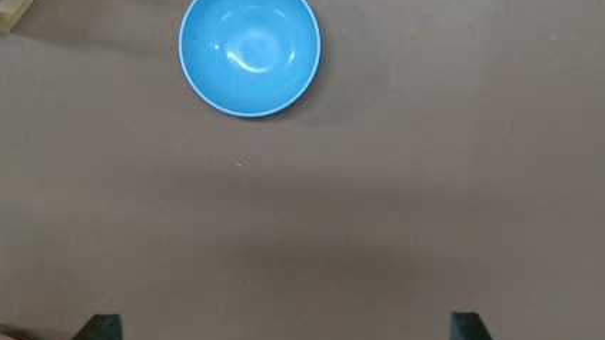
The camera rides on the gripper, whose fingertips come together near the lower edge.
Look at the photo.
Prompt: What's the approach-axis offset to the blue bowl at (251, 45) from the fingertips? Report lengths in centimeters.
Response: 40.2 cm

Prompt: how far to strafe and how far to raise or lower to aim at the blue bowl
Report lengths in centimeters.
Response: left: 6.3 cm / up: 9.8 cm

